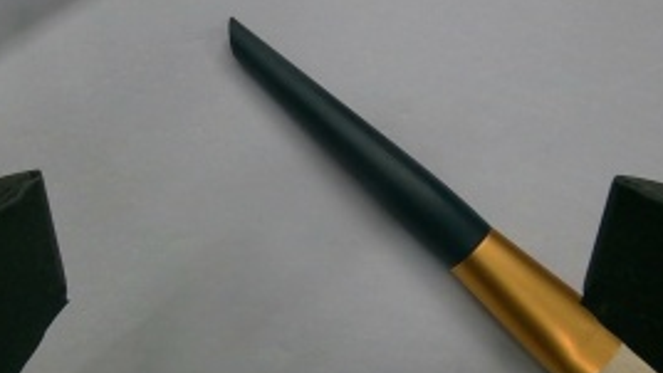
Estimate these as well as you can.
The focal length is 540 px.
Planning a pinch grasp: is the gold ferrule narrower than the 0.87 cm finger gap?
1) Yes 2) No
2
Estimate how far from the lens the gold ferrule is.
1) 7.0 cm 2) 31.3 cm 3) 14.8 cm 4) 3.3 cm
3
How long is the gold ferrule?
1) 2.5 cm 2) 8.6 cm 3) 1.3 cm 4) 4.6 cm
4
